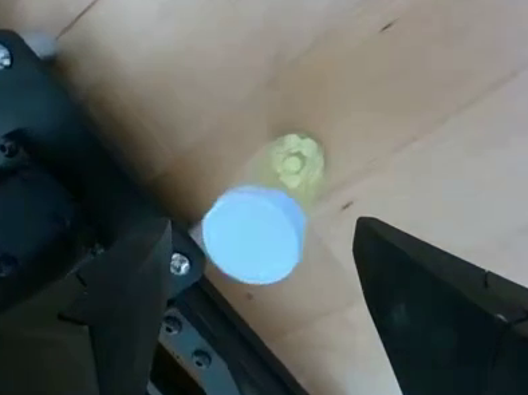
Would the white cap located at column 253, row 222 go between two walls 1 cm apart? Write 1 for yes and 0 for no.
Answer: 0
